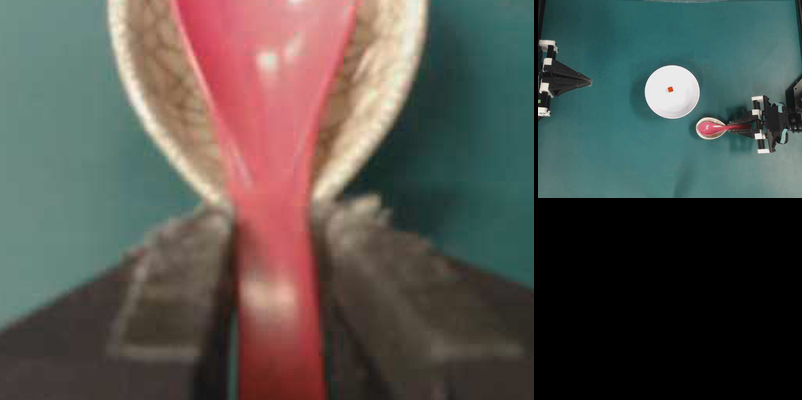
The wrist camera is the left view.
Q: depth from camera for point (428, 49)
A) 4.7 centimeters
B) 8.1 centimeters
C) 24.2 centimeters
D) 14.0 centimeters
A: C
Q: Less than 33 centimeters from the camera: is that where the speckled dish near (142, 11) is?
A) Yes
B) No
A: A
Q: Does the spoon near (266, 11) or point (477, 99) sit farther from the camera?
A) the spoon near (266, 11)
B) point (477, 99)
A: B
